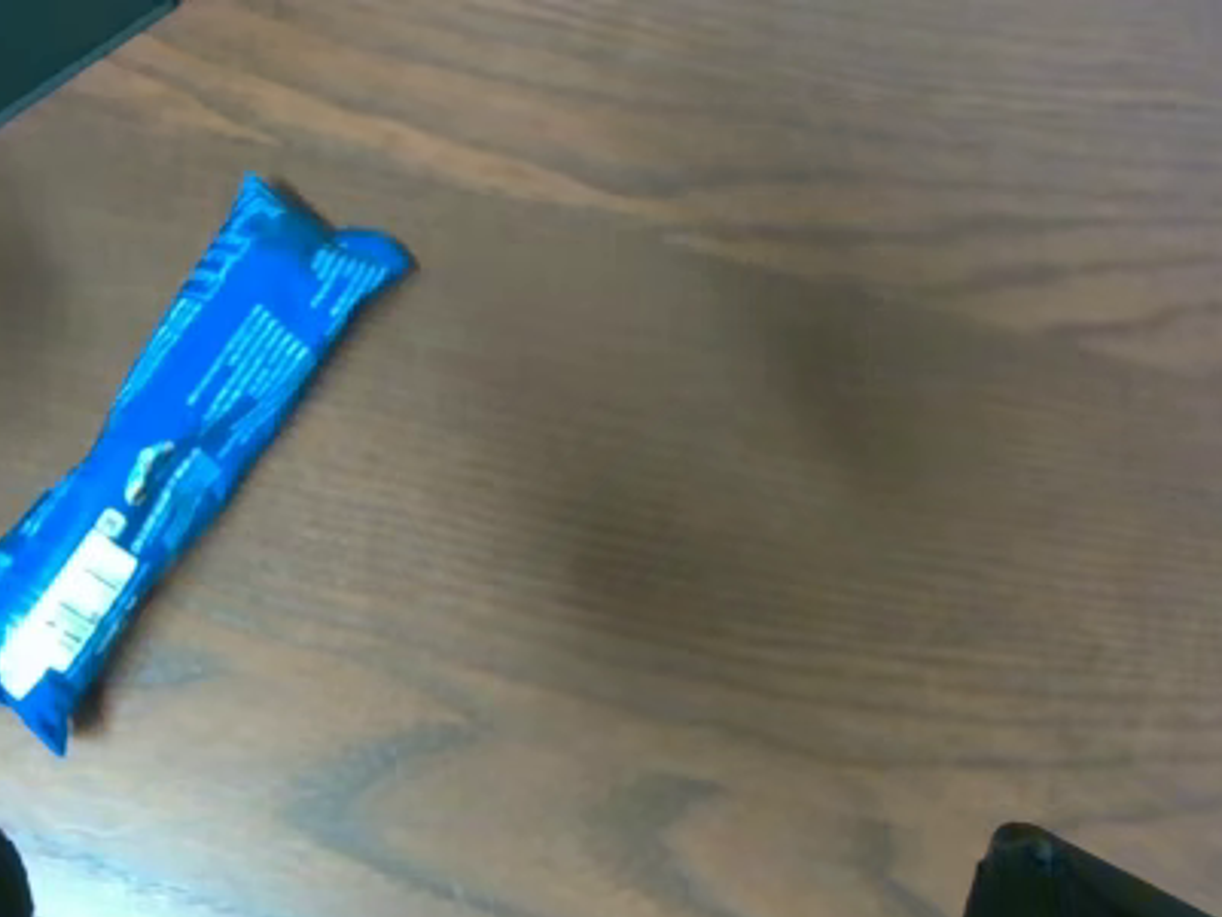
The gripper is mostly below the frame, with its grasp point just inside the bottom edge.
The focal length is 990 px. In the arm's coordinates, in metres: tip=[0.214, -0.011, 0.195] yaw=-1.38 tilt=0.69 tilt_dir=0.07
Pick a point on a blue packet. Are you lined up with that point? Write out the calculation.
Blue packet: at (281, 284)
Spot straight below the gripper: (419, 837)
Error right in the image ≈ -0.045 m
Error up in the image ≈ 0.154 m
Image right, in the arm's axes = (cos(yaw), sin(yaw)) = (cos(-1.38), sin(-1.38)) = (0.190, -0.982)
Image up, in the arm's axes = (-sin(yaw), cos(yaw)) = (0.982, 0.190)
Move = error right * image right + error up * image up = -0.045 * (0.190, -0.982) + 0.154 * (0.982, 0.190) = (0.143, 0.073) m
Target = tip + move = (0.214, -0.011) + (0.143, 0.073) = (0.357, 0.062) m
Distance to move = sqrt(0.143^2 + 0.073^2) = 0.161 m
Lined up (within 0.02 m)? 0.161 >= 0.02, so no
